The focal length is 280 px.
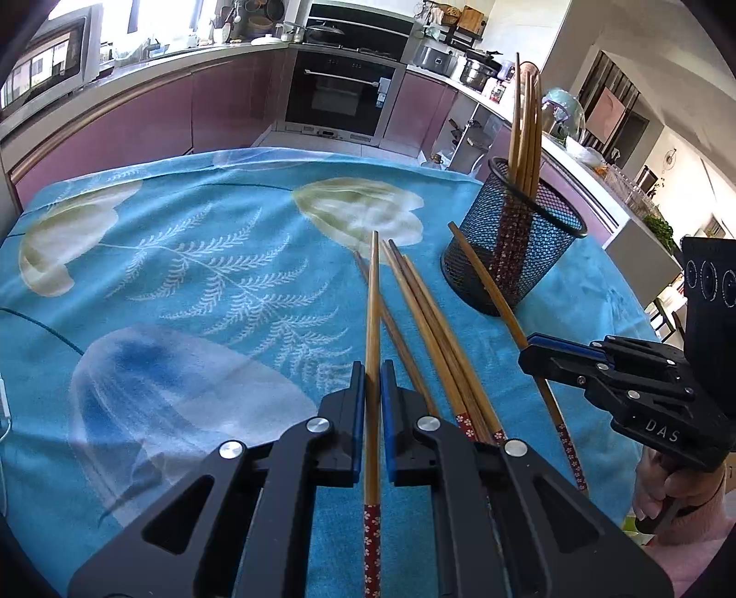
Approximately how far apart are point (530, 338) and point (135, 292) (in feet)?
0.817

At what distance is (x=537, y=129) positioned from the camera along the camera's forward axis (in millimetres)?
177

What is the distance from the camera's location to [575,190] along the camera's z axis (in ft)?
2.154

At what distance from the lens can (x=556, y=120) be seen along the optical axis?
1.004m

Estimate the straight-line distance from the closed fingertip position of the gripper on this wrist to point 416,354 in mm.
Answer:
52

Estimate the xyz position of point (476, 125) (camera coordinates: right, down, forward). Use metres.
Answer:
(0.631, -1.020, 1.373)

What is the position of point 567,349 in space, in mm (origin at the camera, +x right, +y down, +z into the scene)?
(110, 29, 128)

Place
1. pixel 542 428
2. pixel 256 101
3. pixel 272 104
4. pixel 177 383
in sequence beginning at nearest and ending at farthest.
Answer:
pixel 177 383 < pixel 542 428 < pixel 256 101 < pixel 272 104

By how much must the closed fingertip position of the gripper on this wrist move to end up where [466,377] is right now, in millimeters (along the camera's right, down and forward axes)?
(62, 16, 38)

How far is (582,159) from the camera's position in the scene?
0.755m

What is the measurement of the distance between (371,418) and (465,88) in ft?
6.473

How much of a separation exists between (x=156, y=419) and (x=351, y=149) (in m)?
2.301

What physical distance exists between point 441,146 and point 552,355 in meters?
2.068

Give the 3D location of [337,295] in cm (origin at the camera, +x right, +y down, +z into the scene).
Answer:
(-2.2, -0.2, 18.6)

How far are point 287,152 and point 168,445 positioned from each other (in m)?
0.286

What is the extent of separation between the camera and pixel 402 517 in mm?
109

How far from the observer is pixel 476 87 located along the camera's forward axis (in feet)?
4.898

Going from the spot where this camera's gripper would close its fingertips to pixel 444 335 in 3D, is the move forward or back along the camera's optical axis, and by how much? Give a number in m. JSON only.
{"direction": "forward", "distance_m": 0.056}

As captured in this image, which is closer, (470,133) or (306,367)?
(306,367)

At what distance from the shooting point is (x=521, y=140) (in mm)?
179

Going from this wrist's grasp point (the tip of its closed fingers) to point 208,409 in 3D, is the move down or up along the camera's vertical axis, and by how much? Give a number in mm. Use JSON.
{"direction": "down", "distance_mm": 22}

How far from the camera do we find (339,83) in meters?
1.716

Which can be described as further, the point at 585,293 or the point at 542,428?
the point at 585,293

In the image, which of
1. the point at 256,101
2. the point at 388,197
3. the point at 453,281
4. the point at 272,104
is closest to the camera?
the point at 453,281

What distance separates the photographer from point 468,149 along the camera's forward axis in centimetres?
148.6

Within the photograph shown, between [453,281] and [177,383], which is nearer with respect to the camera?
[177,383]

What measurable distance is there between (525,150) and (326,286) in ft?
0.623
